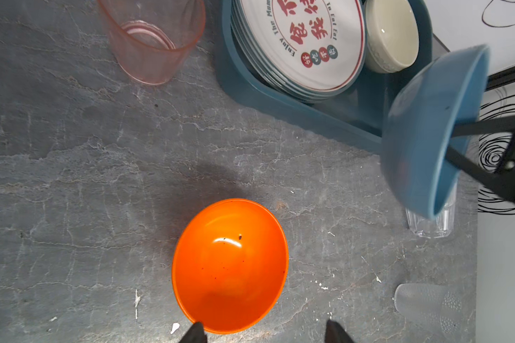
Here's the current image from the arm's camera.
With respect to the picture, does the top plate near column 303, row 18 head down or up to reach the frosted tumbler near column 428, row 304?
down
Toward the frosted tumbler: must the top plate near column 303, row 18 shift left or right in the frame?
right
